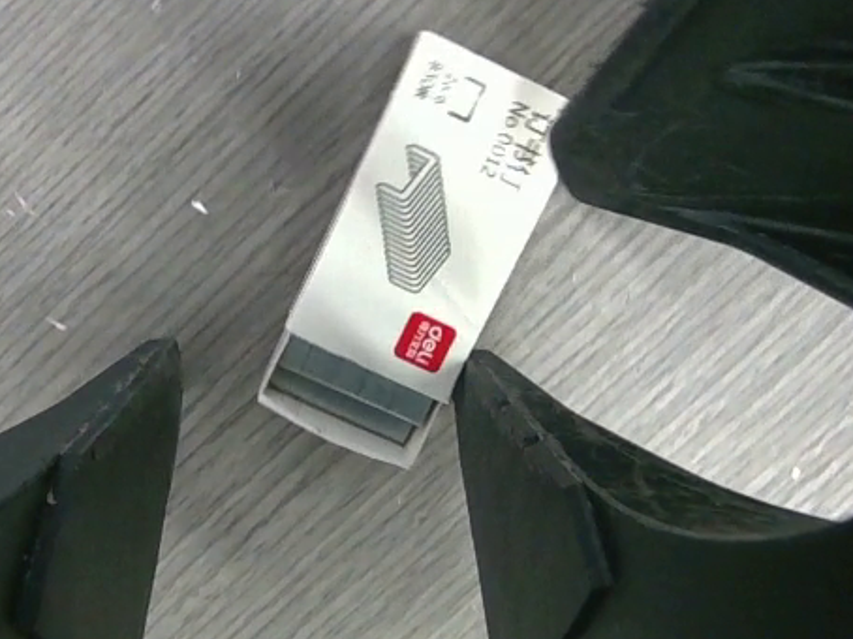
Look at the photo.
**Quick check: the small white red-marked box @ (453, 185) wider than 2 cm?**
yes

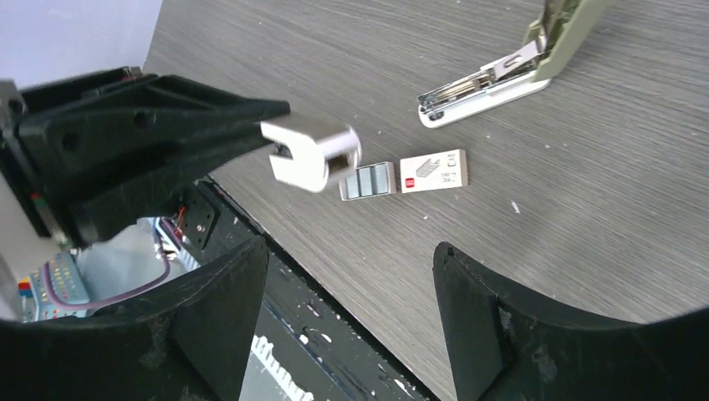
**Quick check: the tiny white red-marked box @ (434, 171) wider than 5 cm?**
no

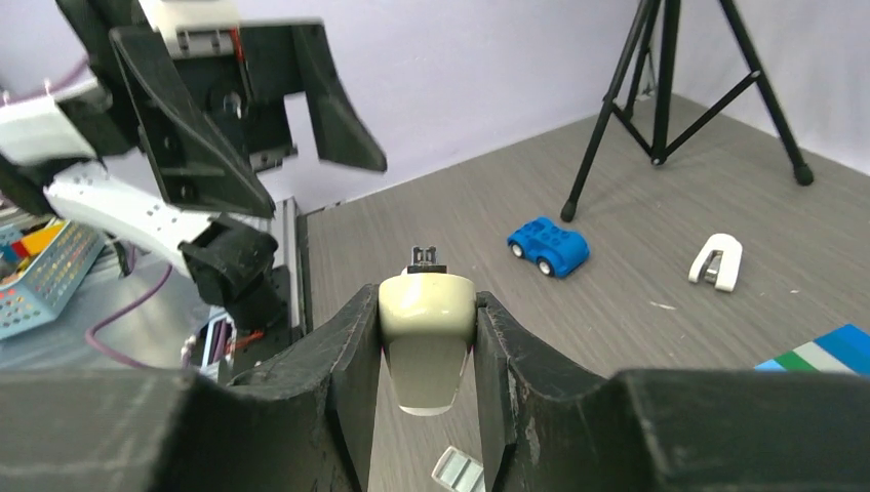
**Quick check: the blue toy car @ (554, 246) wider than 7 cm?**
no

